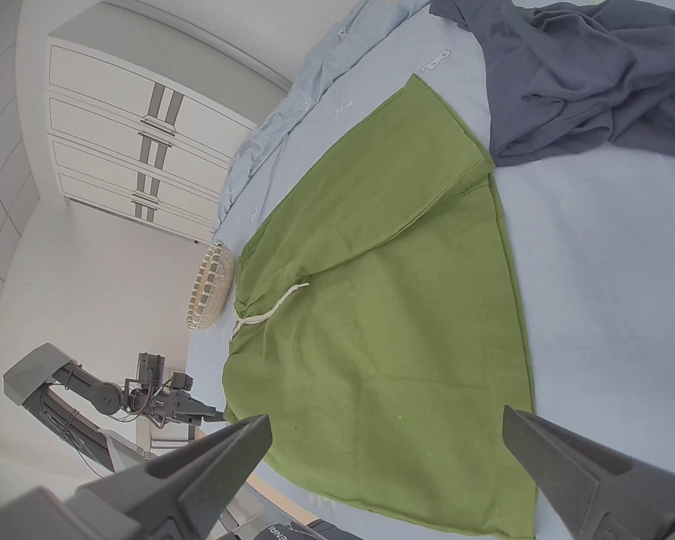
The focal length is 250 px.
* **the spot at pixel x=315, y=211 or the spot at pixel x=173, y=287 farther away:** the spot at pixel x=173, y=287
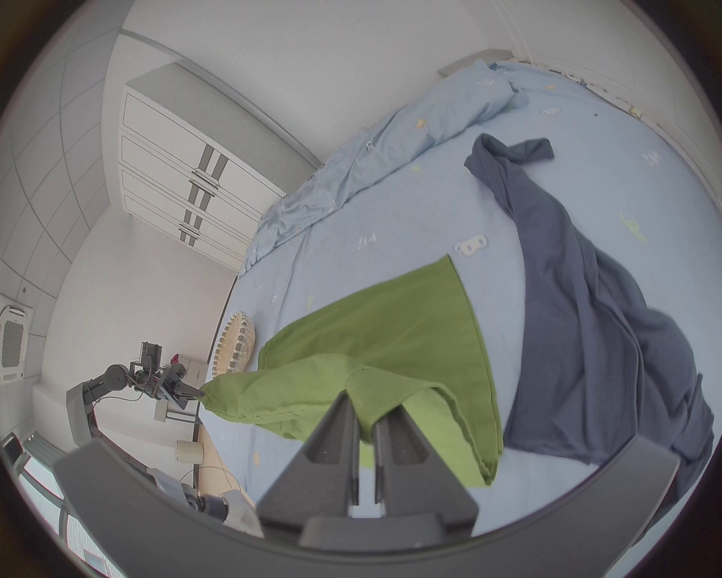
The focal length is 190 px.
* **the spot at pixel x=488, y=360 or the spot at pixel x=246, y=221 farther away:** the spot at pixel x=246, y=221
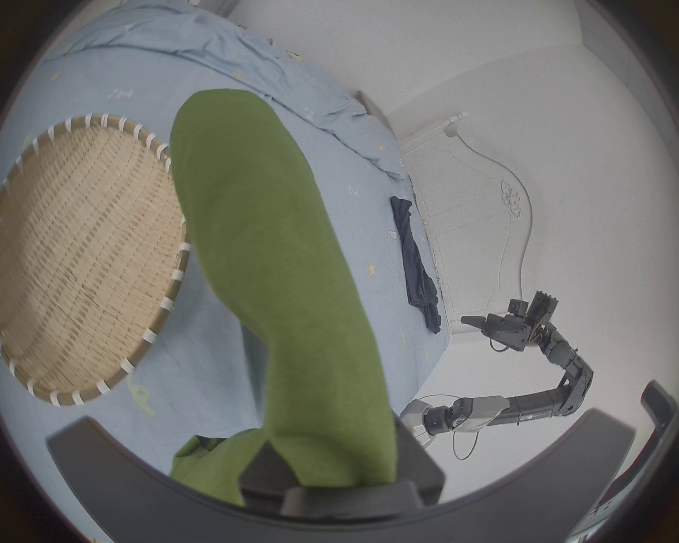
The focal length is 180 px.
* **the spot at pixel x=257, y=388 or the spot at pixel x=415, y=381 farther away:** the spot at pixel x=415, y=381
